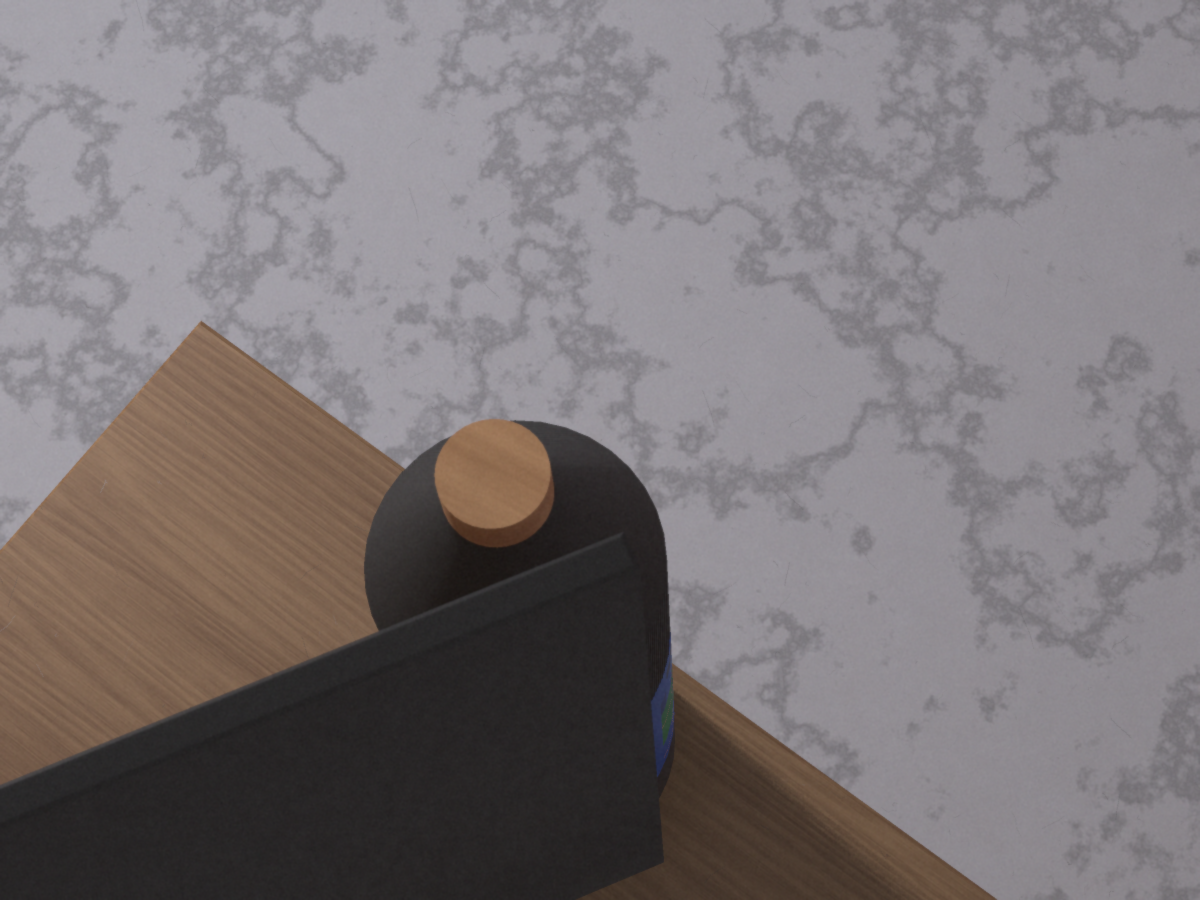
**the point at x=655, y=701 vs the point at x=963, y=295, which is further away**
The point at x=963, y=295.

**Judge whether the point at x=712, y=671 lies more than 4 feet away from the camera.**
Yes.

**I want to know how far the point at x=331, y=357 is from the camera. A rough figure will do.**
6 feet.

**Distance of the point at x=544, y=291 from the lens? A rough figure will do.**
6 feet.

**Can you tell how far the point at x=967, y=181 is from the camera? A rough figure will do.**
6 feet.

**the point at x=434, y=760 further than 4 feet from cam**
No.

